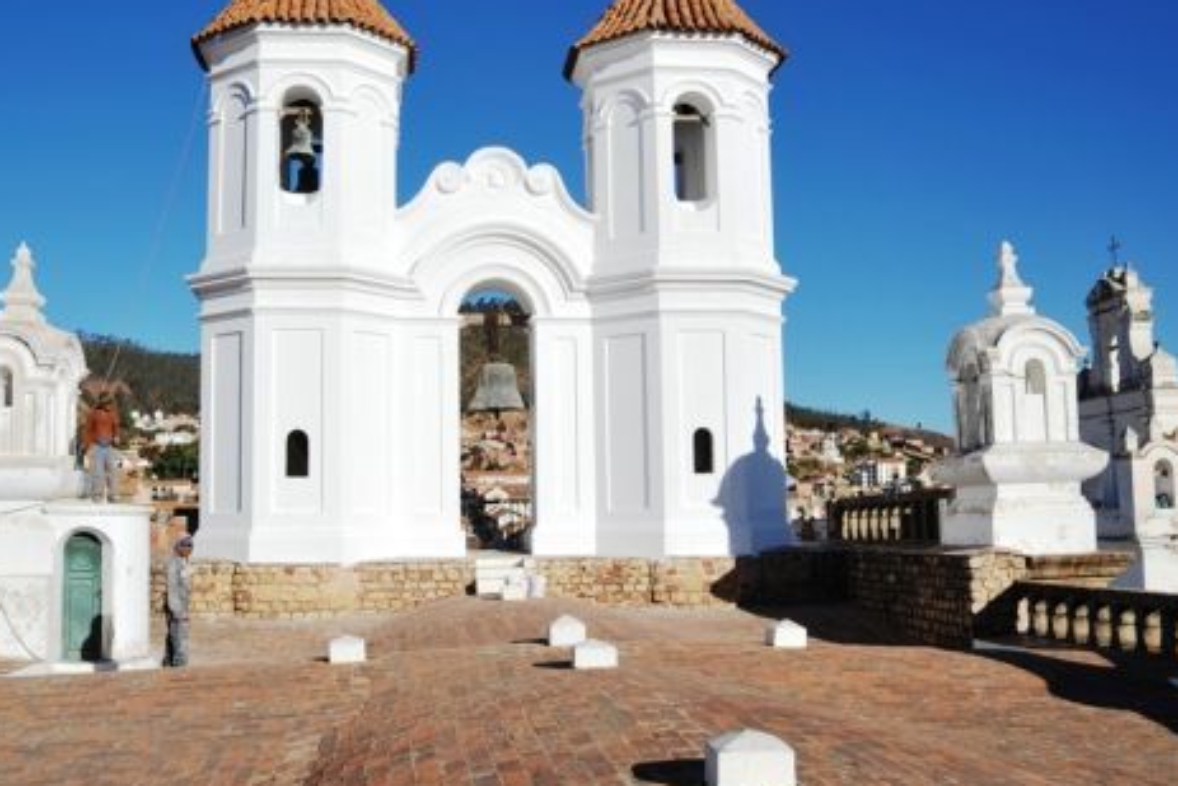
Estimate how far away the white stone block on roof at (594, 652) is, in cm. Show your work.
Opposite edges: (571, 654), (619, 654)
True size ≈ 35.6 cm
Size in the image = 619 − 571 = 48 px
Focal length ≈ 1180 px
Distance from the camera = focal length × true size / size in the image = 1180 × 35.6 / 48 = 875.2 cm
